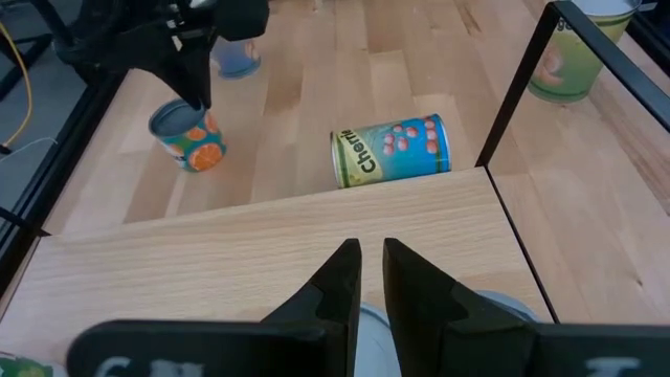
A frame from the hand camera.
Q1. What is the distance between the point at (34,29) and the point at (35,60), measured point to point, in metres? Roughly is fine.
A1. approx. 0.52 m

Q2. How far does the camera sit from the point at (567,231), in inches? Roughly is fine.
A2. approx. 11 in

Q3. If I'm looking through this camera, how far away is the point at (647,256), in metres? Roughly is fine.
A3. approx. 0.27 m

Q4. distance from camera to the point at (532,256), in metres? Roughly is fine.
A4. approx. 0.28 m

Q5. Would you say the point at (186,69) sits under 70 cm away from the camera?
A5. yes

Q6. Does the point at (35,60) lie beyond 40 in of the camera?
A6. yes

